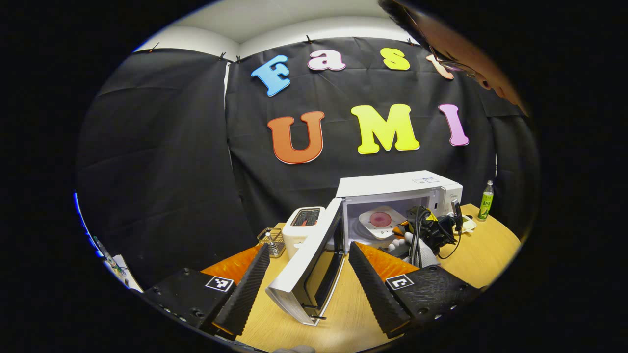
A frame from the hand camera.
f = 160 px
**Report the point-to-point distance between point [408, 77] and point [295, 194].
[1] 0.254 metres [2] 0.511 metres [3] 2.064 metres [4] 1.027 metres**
4

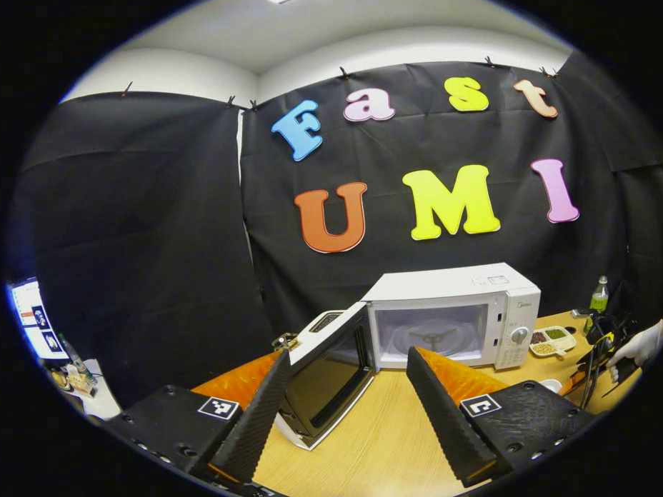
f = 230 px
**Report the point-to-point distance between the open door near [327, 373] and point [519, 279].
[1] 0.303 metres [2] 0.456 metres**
2

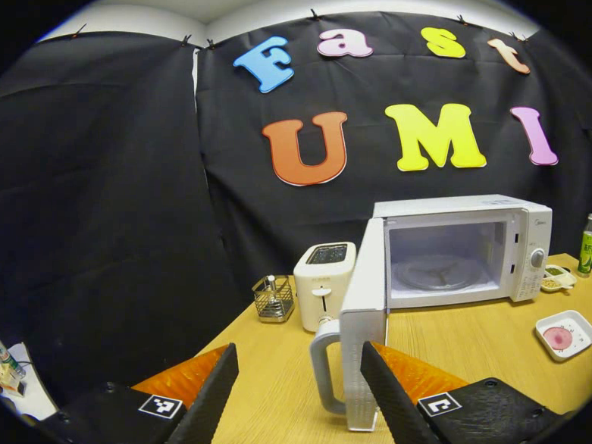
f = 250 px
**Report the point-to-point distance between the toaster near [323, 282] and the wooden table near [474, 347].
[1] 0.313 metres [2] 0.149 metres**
1

